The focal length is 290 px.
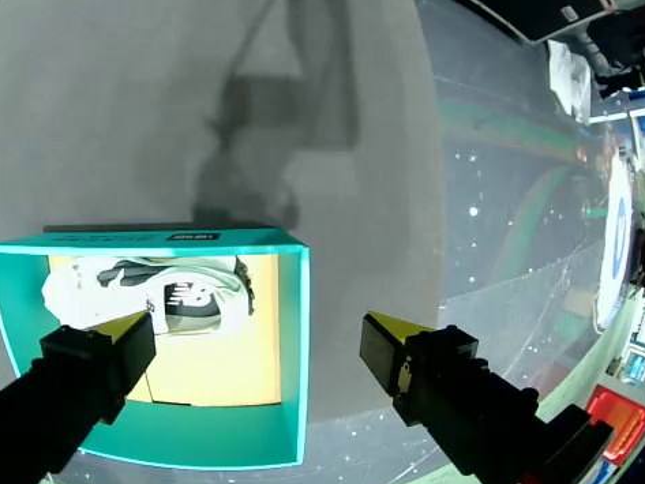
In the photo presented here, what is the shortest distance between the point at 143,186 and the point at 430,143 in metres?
0.444

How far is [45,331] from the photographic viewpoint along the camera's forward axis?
0.847 ft

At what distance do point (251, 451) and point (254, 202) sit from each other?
347 millimetres

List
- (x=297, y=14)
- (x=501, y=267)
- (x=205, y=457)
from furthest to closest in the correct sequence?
1. (x=501, y=267)
2. (x=297, y=14)
3. (x=205, y=457)

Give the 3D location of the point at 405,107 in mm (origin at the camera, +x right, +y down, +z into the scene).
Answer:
(142, -211, 418)

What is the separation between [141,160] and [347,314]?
0.372m

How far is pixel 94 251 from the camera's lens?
0.659ft

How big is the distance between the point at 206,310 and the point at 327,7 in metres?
0.489

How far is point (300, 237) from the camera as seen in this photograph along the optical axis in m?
0.397

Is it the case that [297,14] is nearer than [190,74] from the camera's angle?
No

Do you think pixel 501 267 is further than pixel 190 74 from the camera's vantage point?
Yes

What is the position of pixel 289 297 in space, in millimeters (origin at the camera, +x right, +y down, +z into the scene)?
(-35, 62, 316)

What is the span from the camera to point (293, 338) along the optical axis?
0.994ft

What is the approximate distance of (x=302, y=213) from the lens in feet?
1.287

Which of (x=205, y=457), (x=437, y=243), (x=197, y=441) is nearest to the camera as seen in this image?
(x=205, y=457)

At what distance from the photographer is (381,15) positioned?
1.259 feet

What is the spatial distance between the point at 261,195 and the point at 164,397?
35.6cm

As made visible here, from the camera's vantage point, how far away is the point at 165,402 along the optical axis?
1.196 ft

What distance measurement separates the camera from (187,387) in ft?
1.219

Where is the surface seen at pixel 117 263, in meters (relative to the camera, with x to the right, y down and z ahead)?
(-0.235, 0.031, 0.276)

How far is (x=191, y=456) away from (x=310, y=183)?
1.364 ft

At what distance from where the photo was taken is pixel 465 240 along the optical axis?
4.636ft
